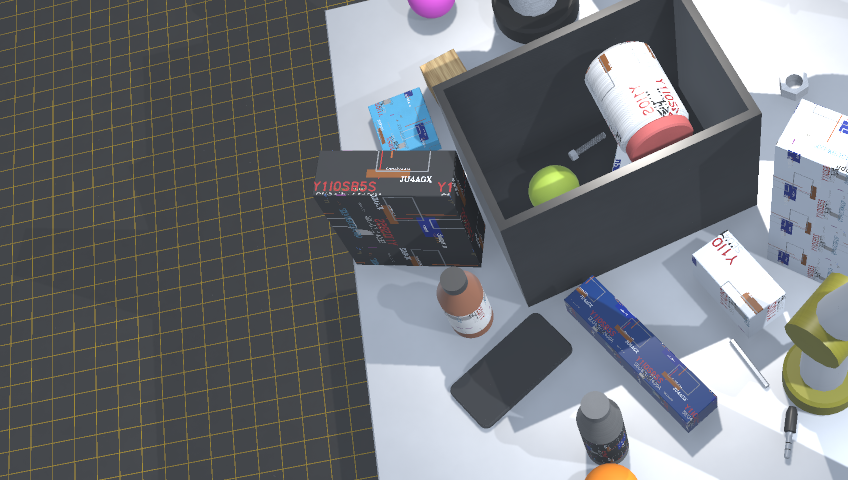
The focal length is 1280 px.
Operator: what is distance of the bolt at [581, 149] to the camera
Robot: 160 cm
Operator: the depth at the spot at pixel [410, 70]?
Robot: 172 cm
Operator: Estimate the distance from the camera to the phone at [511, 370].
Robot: 150 cm
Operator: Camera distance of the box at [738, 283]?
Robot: 143 cm
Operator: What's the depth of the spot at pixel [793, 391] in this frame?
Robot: 140 cm
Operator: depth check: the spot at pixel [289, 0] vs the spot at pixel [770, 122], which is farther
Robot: The spot at pixel [289, 0]
